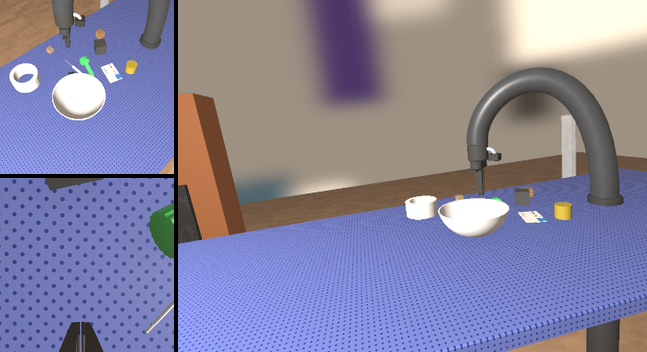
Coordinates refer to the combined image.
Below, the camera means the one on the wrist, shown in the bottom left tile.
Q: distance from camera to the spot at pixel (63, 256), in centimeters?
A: About 14.4 centimeters
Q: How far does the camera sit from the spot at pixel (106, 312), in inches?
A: About 5.9 inches
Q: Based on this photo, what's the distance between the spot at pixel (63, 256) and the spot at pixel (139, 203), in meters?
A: About 0.078 meters
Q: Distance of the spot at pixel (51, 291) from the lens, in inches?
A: About 5.7 inches
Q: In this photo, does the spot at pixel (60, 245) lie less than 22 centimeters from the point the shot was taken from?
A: Yes
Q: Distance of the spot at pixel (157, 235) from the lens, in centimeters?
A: About 13.7 centimeters
